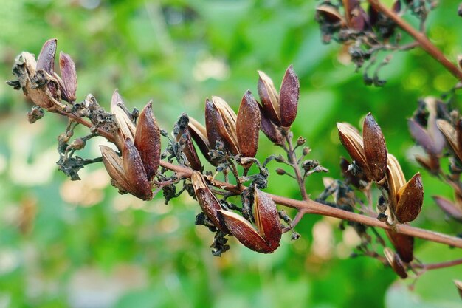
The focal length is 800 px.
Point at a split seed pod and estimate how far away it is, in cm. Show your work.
Position in the image: (248, 125)
Endpoints: (247, 156), (249, 91)
Size in pixels = √((249 - 247)² + (156 - 91)²) = 65 px
True size ≈ 1.2 cm
Distance from the camera = focal length · true size / size in pixels = 800 · 1.2 / 65 = 14.8 cm
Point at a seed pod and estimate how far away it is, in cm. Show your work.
Position in the image: (148, 141)
Endpoints: (147, 103), (151, 179)
Size in pixels = √((151 - 147)² + (179 - 103)²) = 76 px
True size ≈ 1.3 cm
Distance from the camera = focal length · true size / size in pixels = 800 · 1.3 / 76 = 13.7 cm
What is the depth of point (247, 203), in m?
0.14
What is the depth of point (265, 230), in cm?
13.8
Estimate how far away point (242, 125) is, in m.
0.14
